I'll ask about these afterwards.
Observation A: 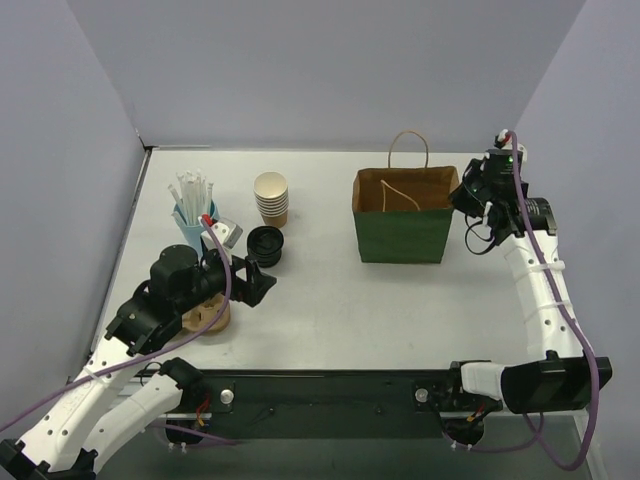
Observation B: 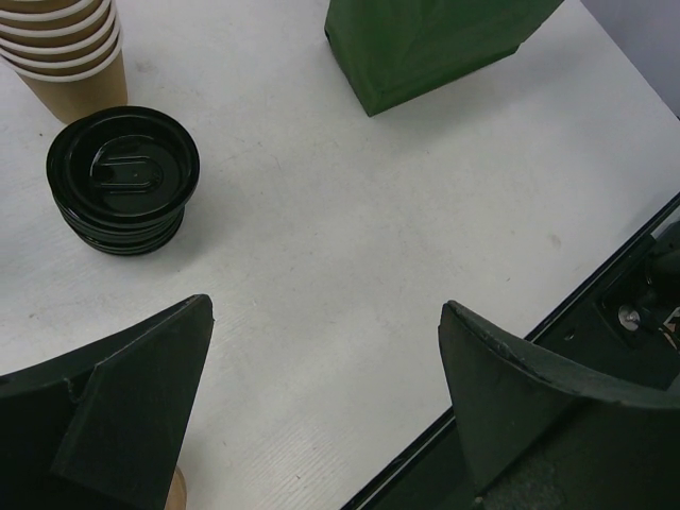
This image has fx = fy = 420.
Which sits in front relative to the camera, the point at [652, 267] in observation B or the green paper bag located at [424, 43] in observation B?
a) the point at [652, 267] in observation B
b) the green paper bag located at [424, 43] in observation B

b

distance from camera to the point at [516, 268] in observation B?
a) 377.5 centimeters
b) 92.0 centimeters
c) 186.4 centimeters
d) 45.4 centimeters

d

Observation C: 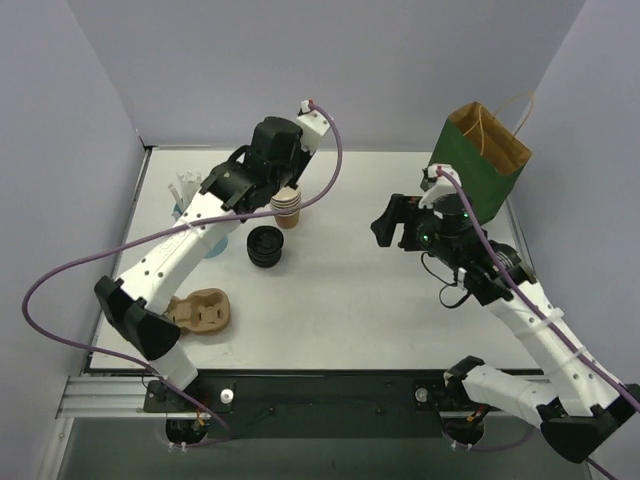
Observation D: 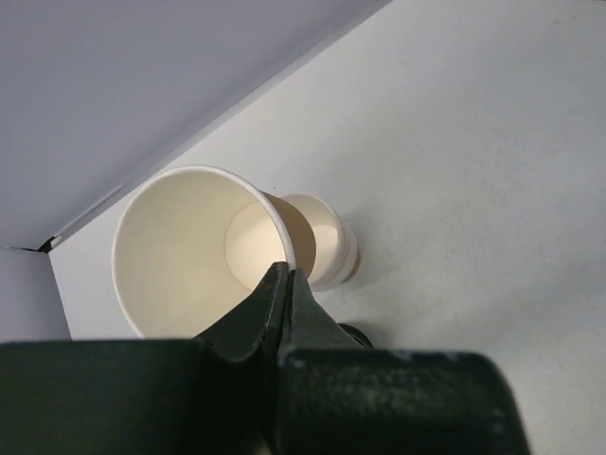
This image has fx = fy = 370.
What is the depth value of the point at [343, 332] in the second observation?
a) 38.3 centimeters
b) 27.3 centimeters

a

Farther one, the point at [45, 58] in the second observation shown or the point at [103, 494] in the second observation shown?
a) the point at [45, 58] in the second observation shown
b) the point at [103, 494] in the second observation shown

a

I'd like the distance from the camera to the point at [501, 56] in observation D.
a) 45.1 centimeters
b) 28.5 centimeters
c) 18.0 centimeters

a

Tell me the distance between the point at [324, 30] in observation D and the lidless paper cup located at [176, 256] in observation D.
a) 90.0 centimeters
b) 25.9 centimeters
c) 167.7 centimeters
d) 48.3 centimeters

d

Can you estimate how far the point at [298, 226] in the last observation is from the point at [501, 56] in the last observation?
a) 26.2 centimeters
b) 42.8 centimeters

b

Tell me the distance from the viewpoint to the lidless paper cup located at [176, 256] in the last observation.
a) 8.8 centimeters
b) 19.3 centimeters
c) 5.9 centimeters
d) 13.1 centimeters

b

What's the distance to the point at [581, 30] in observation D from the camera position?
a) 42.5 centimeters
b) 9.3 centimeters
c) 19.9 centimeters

a

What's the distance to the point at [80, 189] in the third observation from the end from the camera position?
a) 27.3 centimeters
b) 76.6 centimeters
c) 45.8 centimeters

a

